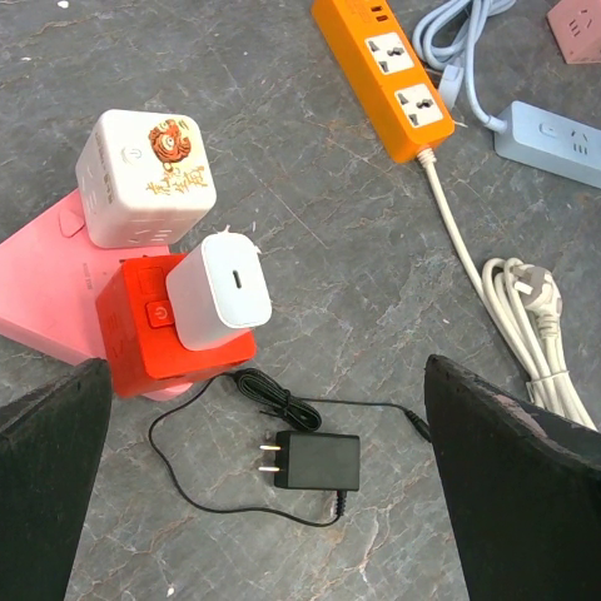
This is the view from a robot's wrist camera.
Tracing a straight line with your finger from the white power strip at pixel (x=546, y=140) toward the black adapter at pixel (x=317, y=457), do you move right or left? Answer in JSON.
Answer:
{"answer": "left"}
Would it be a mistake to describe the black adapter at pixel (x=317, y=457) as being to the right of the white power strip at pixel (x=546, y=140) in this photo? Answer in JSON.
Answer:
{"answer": "yes"}
